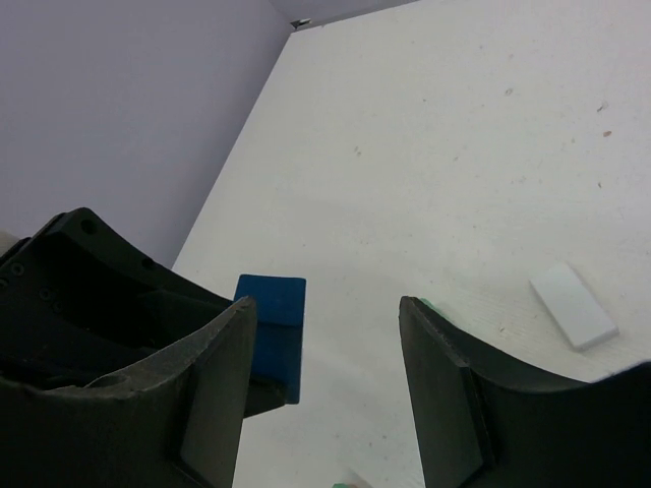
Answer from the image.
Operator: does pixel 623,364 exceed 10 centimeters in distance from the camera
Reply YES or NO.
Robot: YES.
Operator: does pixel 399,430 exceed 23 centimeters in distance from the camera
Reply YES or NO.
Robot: YES.
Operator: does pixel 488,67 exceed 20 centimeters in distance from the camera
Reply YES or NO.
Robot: YES.
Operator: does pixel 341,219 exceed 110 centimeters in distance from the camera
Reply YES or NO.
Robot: NO.
